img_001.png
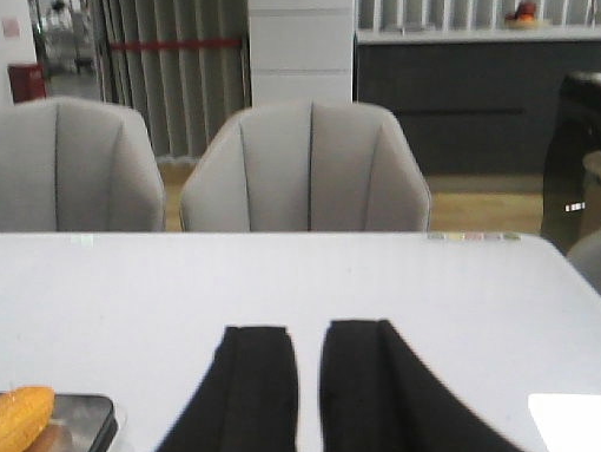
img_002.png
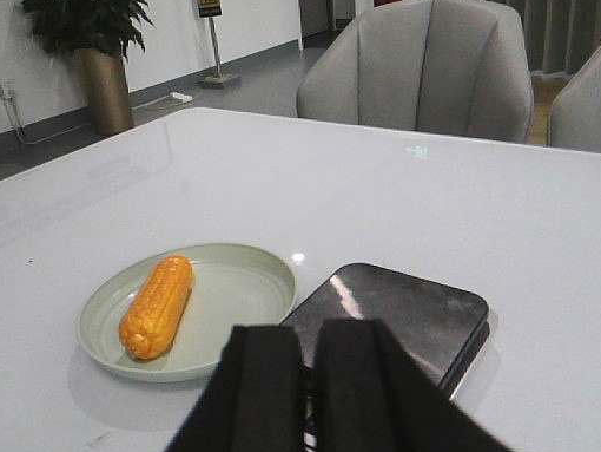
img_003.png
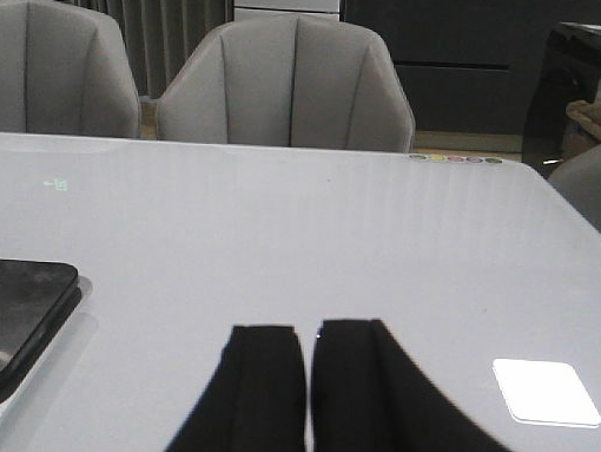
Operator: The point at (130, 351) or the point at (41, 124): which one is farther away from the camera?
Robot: point at (41, 124)
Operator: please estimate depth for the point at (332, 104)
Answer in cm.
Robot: 111.1
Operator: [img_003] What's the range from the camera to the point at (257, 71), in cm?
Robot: 112.7
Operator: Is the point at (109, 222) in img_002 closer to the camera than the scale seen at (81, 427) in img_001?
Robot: No
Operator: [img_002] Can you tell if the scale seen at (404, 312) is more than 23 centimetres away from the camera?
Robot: Yes
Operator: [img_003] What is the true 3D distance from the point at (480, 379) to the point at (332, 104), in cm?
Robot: 77.8
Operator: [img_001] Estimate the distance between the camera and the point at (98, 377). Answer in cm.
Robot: 57.4
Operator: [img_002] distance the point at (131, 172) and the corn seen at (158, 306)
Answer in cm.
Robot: 46.5
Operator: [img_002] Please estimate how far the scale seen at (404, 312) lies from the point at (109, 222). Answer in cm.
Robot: 44.5
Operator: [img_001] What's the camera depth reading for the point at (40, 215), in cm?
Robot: 121.2
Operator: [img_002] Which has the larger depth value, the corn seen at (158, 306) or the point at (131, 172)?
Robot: point at (131, 172)
